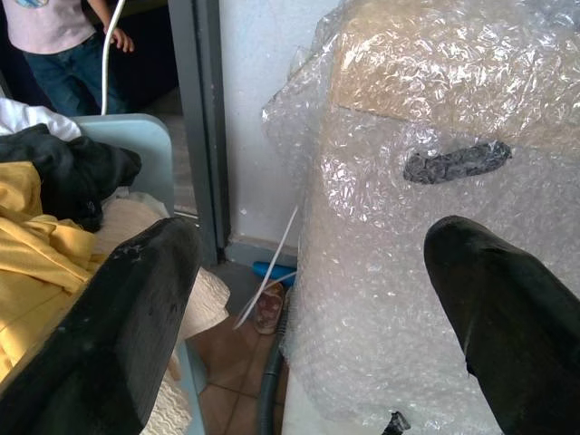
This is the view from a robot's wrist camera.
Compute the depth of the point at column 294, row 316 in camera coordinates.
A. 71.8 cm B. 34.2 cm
B
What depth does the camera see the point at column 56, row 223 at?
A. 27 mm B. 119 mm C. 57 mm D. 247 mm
D
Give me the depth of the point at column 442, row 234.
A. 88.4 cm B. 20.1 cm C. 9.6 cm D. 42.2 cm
C
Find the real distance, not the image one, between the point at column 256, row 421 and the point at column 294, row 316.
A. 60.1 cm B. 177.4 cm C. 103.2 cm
A
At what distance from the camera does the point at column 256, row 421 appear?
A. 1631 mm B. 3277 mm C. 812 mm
C
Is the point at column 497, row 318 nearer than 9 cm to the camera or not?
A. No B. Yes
B
